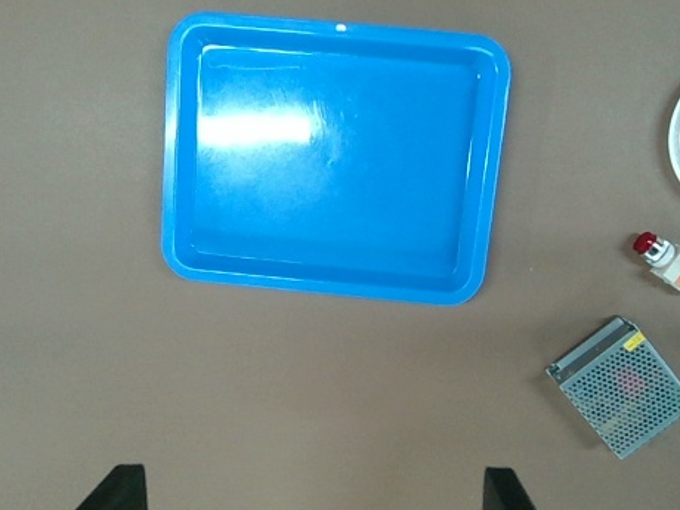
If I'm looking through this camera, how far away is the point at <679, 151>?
Approx. 565 mm

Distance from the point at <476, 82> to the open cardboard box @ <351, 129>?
The camera can't see the open cardboard box from here.

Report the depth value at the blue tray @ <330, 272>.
Approx. 606 mm

